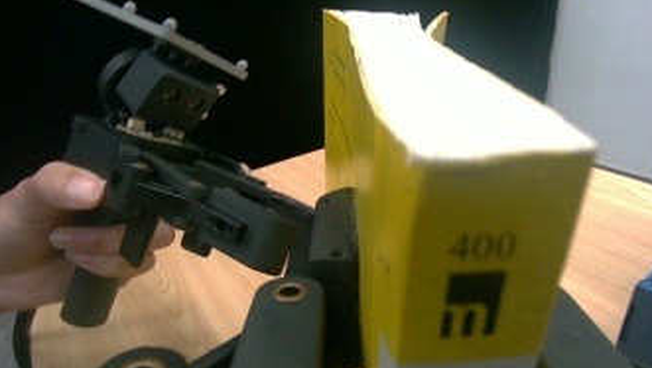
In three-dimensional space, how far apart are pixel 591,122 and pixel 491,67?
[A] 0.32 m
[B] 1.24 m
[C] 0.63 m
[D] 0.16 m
[C] 0.63 m
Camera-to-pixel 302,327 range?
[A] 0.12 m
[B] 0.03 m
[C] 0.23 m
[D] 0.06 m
[D] 0.06 m
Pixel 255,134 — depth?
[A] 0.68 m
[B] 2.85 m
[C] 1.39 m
[C] 1.39 m
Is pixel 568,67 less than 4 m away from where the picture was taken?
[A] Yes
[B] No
[A] Yes
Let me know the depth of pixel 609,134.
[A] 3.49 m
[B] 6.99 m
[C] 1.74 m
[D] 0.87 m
[C] 1.74 m
